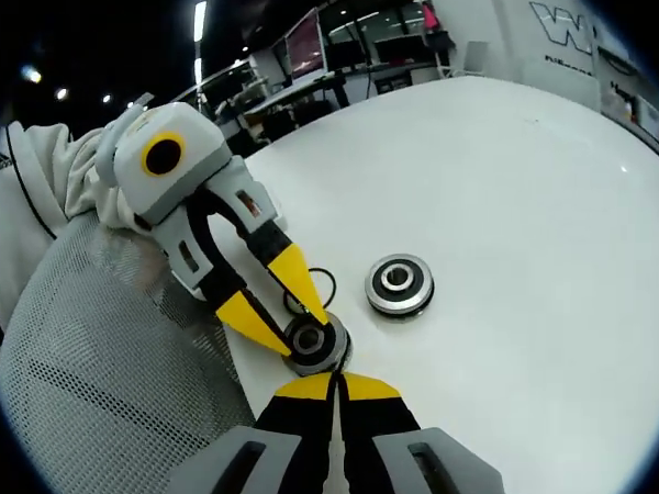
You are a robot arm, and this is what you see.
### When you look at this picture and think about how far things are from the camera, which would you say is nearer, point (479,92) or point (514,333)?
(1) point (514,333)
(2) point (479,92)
(1)

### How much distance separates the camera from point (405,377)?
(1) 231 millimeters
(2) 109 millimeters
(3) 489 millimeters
(2)

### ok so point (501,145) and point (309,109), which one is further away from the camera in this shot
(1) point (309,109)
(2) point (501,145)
(1)

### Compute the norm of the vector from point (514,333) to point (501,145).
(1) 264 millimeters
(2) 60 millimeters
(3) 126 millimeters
(1)

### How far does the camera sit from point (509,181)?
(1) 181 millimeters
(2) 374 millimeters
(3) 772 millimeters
(1)

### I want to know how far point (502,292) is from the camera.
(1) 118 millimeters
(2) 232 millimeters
(1)

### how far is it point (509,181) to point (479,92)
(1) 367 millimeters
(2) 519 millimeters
(2)

